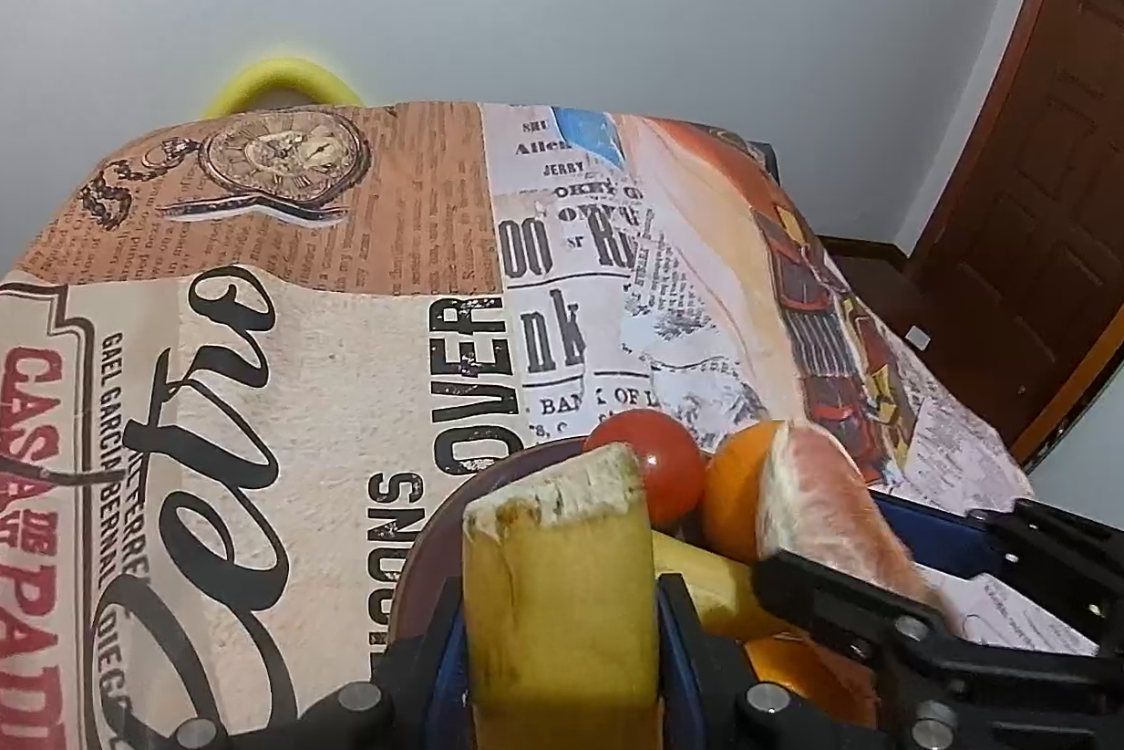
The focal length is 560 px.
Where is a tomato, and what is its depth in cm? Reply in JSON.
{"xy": [665, 447], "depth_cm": 20.2}
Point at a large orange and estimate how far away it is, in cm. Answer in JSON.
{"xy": [730, 488], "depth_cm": 20.1}
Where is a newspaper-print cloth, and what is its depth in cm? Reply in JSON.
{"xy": [163, 488], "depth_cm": 18.0}
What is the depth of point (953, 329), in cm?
168.9
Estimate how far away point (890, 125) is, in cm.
139.1
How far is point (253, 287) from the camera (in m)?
0.251
